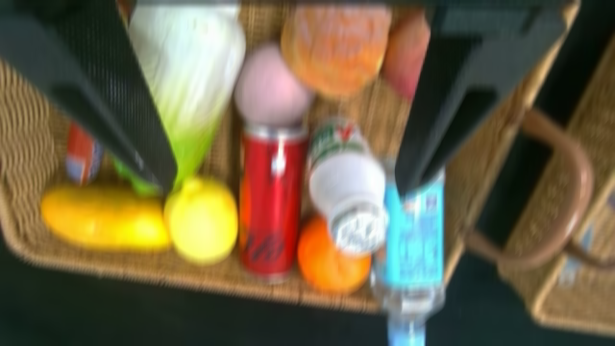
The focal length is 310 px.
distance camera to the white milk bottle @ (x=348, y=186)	17.9 cm
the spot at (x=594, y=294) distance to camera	36.0 cm
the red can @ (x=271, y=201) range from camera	26.4 cm
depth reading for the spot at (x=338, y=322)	39.7 cm
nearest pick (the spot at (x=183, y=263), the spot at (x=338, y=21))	the spot at (x=338, y=21)
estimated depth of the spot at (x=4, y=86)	24.1 cm
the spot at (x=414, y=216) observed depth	25.2 cm
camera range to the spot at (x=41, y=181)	29.0 cm
